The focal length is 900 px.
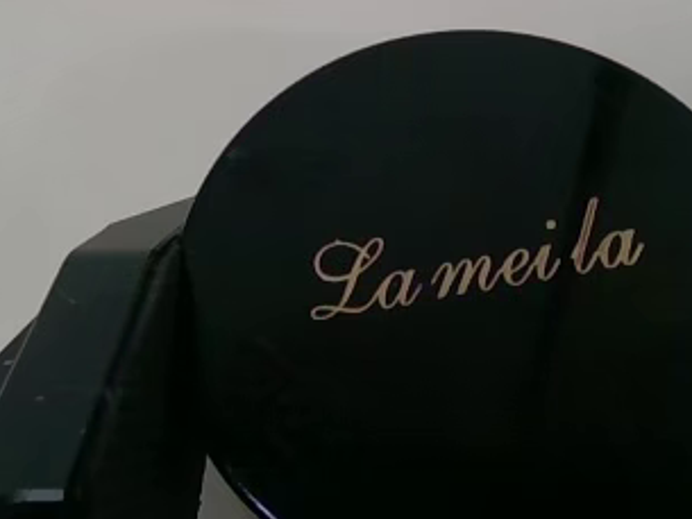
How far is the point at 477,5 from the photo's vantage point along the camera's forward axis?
125 millimetres

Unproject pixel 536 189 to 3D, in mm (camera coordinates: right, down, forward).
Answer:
(17, -6, 78)

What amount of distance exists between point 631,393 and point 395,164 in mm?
28

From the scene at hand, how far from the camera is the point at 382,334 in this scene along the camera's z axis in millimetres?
74

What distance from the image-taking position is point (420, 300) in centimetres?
7.5

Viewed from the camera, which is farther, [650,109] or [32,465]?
[650,109]

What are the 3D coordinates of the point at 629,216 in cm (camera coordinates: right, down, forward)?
(2.4, -0.4, 7.6)

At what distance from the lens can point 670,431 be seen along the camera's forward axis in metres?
0.070

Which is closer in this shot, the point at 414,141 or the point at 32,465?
the point at 32,465

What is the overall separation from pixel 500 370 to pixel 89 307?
0.033 meters

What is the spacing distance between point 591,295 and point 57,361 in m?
0.042

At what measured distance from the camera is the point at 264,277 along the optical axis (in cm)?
7.7

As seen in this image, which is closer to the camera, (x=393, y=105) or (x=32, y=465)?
(x=32, y=465)

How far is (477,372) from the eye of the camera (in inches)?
2.87

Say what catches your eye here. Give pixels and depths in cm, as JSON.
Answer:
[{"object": "black compact", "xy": [484, 313], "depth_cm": 7.4}]

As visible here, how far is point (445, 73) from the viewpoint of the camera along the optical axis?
0.272 ft

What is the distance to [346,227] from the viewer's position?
0.078 m
